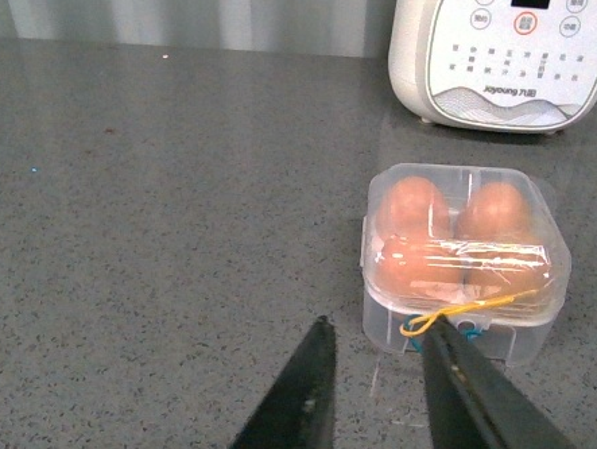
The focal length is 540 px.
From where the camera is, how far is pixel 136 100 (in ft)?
1.862

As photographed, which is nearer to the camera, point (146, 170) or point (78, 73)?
point (146, 170)

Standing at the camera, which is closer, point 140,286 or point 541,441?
point 541,441

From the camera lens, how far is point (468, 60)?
0.451 metres

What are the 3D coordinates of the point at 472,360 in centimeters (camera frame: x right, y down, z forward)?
(2.7, 2.1, 8.3)

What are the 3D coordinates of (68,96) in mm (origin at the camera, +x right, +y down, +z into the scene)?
(-240, -134, 572)

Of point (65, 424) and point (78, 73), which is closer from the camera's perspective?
point (65, 424)

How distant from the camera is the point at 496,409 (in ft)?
0.235

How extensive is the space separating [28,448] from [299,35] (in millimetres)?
612

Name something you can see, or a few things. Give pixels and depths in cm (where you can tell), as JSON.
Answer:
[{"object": "box", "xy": [462, 248], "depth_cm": 25.7}, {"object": "cord", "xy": [456, 313]}]

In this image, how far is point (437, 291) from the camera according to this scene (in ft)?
0.825

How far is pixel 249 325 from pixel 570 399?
0.164 metres

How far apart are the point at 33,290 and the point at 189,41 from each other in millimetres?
512

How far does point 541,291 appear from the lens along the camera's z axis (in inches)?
9.53

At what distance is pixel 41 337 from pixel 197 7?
1.810 feet

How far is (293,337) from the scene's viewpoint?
282 mm

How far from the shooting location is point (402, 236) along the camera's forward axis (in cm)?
26.3

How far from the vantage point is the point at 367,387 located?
25.4 cm
